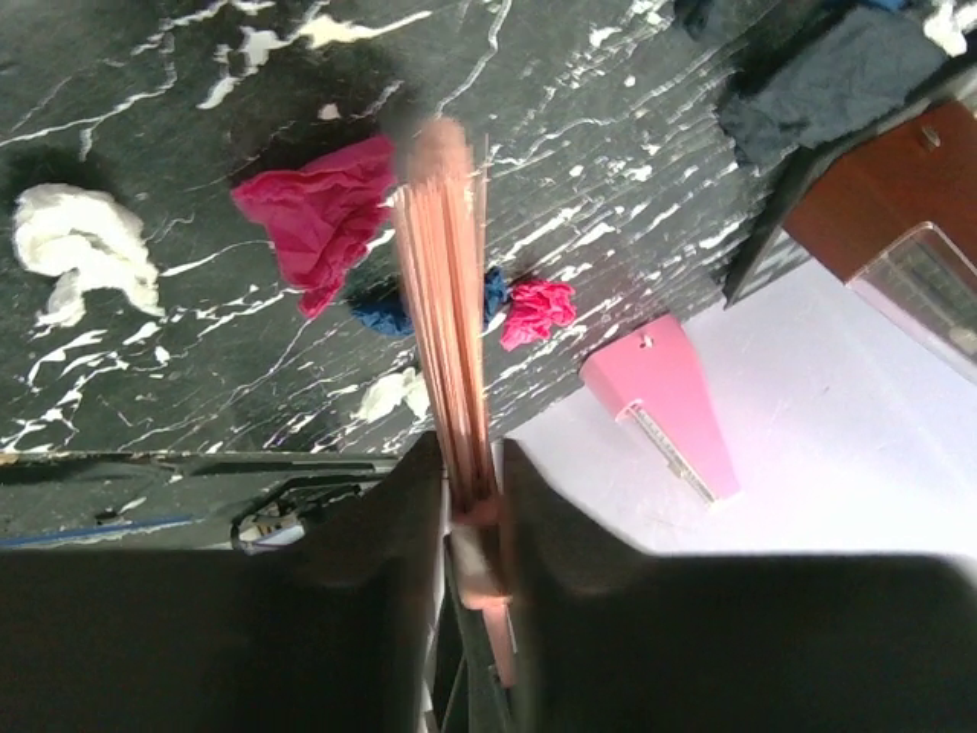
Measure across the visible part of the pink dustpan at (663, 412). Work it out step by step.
Real span ≈ 18.7 cm
Opposite edges: (624, 338), (710, 501)
Span in the image = √((710 - 624)² + (501 - 338)²) = 184 px
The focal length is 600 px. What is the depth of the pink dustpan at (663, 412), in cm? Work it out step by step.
Depth = focal length × real span / span in the image = 600 × 18.7 / 184 = 61.0 cm
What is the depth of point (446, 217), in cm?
10.4
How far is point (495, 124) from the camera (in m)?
0.215
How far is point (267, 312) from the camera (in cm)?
25.0
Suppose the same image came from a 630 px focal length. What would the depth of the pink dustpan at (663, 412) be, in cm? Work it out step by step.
Depth = focal length × real span / span in the image = 630 × 18.7 / 184 = 64.0 cm
